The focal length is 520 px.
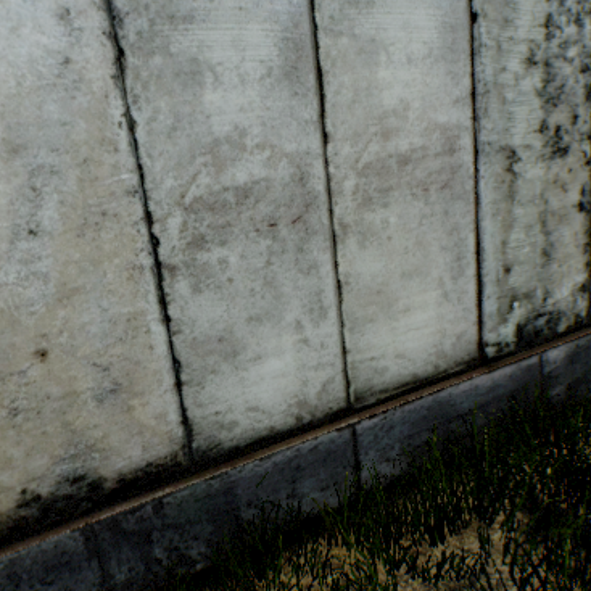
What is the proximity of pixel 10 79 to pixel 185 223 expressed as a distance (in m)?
1.17

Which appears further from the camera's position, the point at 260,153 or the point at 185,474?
the point at 185,474

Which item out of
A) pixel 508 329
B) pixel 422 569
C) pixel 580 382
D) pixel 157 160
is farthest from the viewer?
pixel 580 382

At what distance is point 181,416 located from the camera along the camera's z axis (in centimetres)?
320

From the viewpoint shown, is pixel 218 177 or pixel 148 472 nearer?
pixel 218 177

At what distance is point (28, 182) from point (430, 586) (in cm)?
342

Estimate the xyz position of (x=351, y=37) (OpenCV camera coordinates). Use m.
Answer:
(0.34, -1.60, 3.13)

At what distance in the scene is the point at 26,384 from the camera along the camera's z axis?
106 inches

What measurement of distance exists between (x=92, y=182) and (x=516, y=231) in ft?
10.5

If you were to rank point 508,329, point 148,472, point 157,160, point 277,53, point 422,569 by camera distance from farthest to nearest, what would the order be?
1. point 508,329
2. point 422,569
3. point 148,472
4. point 277,53
5. point 157,160

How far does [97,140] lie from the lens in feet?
8.37

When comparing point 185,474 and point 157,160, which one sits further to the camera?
point 185,474

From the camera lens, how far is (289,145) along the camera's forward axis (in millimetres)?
3103

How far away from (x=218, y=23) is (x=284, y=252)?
55.0 inches

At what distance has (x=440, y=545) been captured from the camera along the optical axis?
3864 mm

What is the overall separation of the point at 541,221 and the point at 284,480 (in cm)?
281

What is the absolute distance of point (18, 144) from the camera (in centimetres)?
237

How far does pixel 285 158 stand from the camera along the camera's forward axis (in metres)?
3.11

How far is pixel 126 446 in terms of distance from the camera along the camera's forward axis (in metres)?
3.08

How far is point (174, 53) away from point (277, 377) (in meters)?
2.10

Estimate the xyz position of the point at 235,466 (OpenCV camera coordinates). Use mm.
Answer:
(-411, 1098, 3453)

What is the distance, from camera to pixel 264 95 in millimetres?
2945

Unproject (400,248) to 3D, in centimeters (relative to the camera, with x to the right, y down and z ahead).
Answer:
(70, -34, 371)
